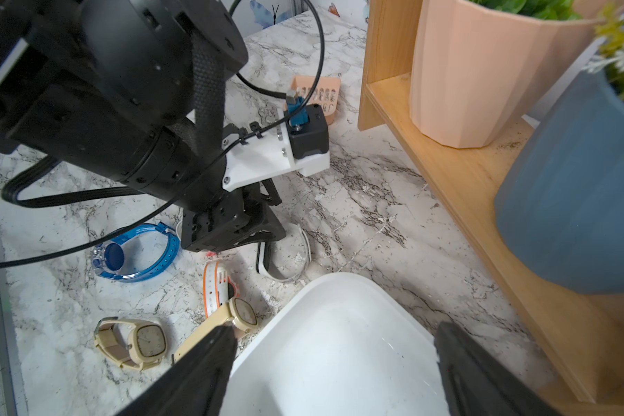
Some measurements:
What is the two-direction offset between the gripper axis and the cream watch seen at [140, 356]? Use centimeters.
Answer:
left: 16.8 centimeters, down: 11.5 centimeters
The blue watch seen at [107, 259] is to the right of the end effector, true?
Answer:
no
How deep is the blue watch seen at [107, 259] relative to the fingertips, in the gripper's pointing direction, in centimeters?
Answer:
approximately 13.9 centimeters
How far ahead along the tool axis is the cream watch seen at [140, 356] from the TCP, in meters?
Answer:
approximately 0.065 meters
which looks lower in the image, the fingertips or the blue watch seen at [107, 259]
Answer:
the fingertips
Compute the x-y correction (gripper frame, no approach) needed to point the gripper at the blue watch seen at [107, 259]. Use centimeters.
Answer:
left: 24.2 centimeters, down: 7.4 centimeters
